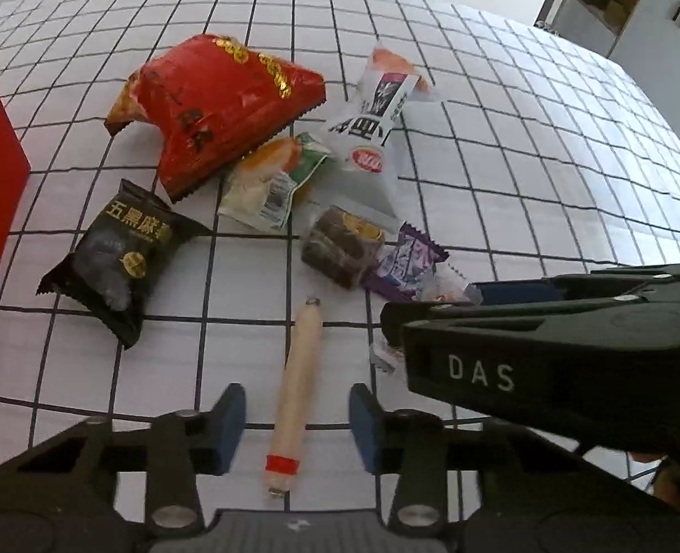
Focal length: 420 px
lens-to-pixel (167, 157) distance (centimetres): 17.9
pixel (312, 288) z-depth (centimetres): 19.8
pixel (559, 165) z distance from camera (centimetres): 29.1
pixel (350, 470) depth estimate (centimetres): 16.0
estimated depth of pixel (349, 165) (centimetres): 21.4
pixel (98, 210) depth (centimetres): 19.8
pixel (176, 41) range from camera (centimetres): 29.0
